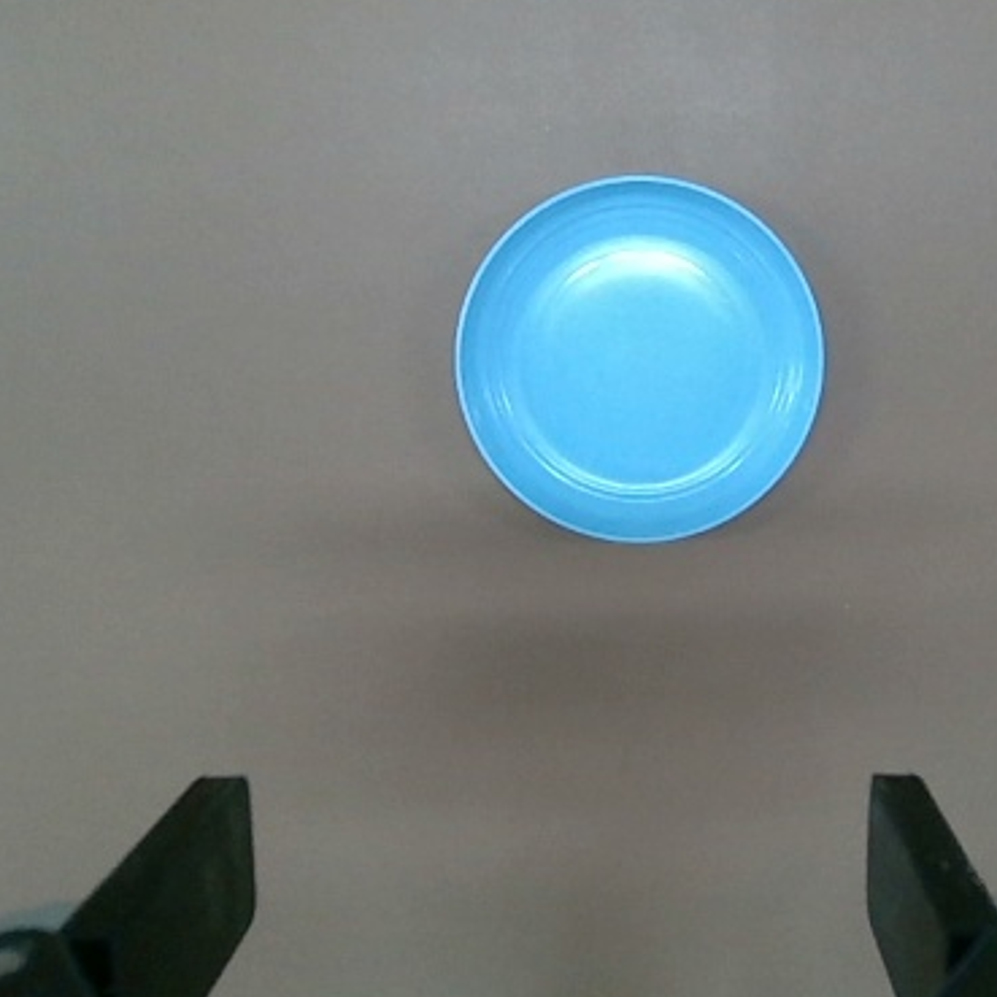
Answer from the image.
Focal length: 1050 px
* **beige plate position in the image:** No beige plate visible.
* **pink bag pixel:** No pink bag visible.
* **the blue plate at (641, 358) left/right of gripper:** right
